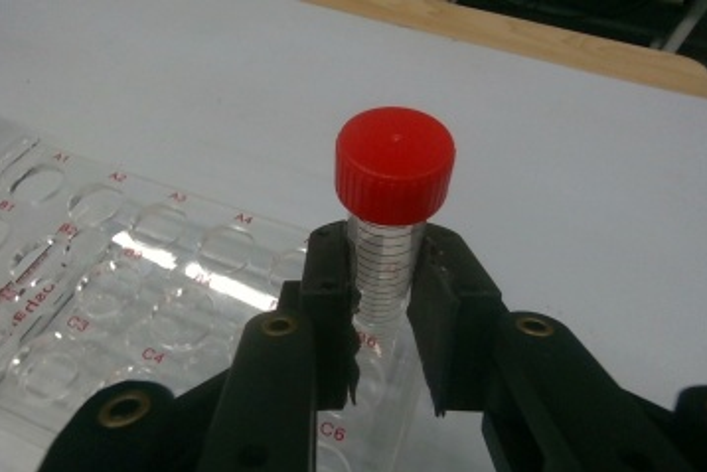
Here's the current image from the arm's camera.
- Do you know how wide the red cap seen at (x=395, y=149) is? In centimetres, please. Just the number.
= 1.6
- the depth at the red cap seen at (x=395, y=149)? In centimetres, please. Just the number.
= 5.9
